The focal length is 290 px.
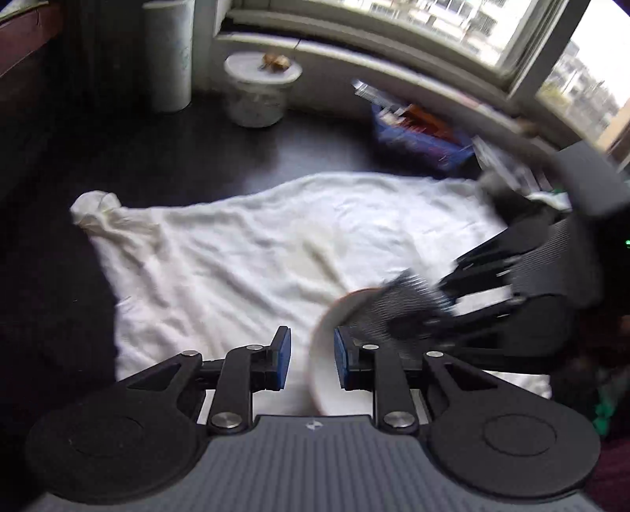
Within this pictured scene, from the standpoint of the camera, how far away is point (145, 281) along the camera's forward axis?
220 mm

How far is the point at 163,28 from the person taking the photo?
24.5 centimetres

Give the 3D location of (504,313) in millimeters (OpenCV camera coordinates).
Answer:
(115, 31, 148)

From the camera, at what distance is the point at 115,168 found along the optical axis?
0.28 m

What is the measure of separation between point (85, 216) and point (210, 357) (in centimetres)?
18.8

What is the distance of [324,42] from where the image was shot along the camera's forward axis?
0.37m

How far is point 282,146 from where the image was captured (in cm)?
36.2

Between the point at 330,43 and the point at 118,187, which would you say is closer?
the point at 118,187

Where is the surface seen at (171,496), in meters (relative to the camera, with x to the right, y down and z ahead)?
(-0.025, 0.042, 0.035)

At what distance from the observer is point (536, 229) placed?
17.4 centimetres

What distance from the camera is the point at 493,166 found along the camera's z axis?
0.38 m

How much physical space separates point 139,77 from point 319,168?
30.3 centimetres

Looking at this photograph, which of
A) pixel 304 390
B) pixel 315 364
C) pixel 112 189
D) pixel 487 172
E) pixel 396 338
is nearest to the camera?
pixel 315 364

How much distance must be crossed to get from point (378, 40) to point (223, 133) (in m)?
0.29

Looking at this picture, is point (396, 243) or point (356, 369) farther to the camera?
point (396, 243)

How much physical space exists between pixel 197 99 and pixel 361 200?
301 millimetres

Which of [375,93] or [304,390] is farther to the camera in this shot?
[375,93]

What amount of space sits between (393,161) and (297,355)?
0.31 meters

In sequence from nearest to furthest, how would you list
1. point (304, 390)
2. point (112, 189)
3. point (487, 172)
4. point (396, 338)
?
point (396, 338), point (304, 390), point (112, 189), point (487, 172)

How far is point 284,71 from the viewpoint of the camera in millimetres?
327

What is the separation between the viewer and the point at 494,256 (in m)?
0.19

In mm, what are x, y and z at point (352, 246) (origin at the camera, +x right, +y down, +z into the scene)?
(41, -16, 301)

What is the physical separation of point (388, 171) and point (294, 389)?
1.004ft
